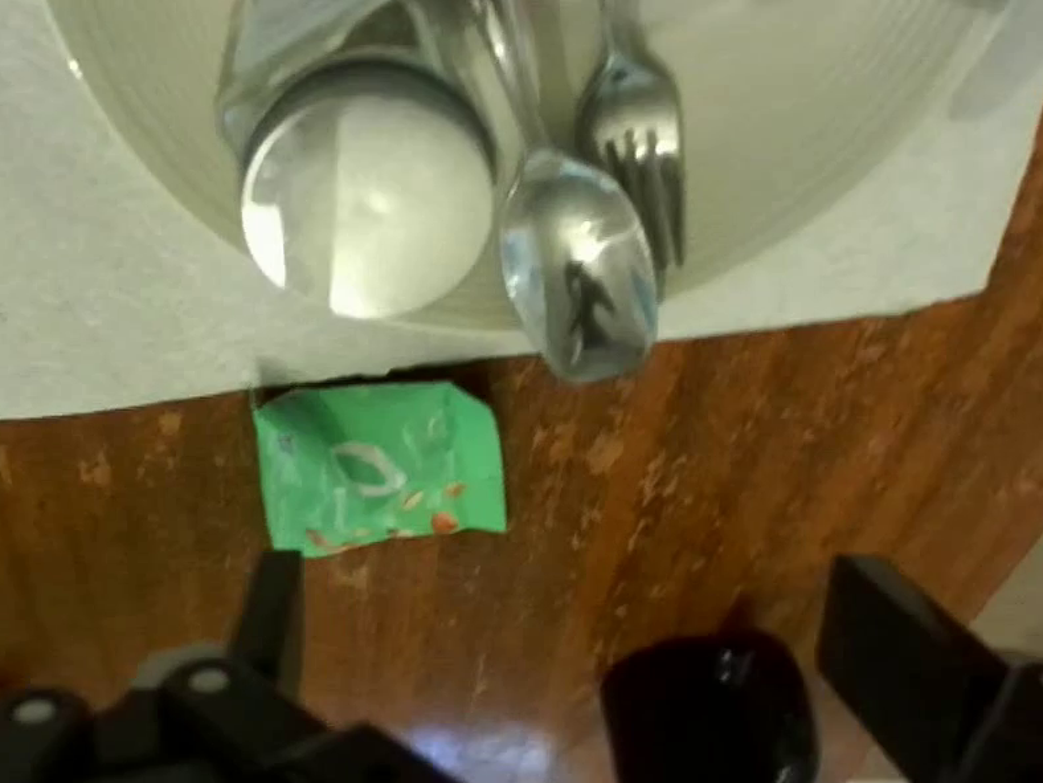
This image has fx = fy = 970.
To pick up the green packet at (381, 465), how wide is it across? ~0.082m
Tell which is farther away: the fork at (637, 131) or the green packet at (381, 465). the green packet
